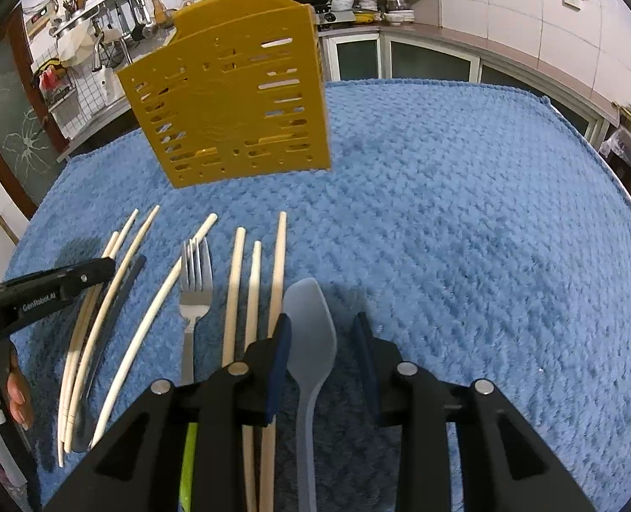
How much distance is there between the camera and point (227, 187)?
205mm

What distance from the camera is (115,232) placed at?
193mm

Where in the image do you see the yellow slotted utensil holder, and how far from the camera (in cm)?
(230, 101), 15.4 cm

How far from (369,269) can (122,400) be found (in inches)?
6.95

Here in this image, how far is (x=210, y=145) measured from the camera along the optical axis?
0.602 feet

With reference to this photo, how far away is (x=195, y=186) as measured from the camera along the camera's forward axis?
21.5cm

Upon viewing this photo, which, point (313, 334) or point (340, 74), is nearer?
point (313, 334)

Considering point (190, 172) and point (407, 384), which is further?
point (190, 172)

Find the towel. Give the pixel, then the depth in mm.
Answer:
(468,228), 151 mm

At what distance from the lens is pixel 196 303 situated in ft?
0.47

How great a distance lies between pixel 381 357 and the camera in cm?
8.6

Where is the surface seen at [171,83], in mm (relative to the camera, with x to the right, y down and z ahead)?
(-104, -123, 136)

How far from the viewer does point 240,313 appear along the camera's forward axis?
138mm

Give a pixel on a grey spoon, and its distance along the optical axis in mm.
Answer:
(310, 325), 123 mm

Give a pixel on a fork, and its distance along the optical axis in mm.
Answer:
[196,287], 151 mm

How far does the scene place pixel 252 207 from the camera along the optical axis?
0.610ft

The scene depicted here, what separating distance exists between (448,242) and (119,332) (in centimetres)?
22.8

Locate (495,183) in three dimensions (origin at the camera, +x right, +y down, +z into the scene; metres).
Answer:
(0.148, -0.059, 0.172)

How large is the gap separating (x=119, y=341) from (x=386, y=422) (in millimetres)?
171

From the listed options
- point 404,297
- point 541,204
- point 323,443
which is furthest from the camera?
point 541,204

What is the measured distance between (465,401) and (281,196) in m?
0.17
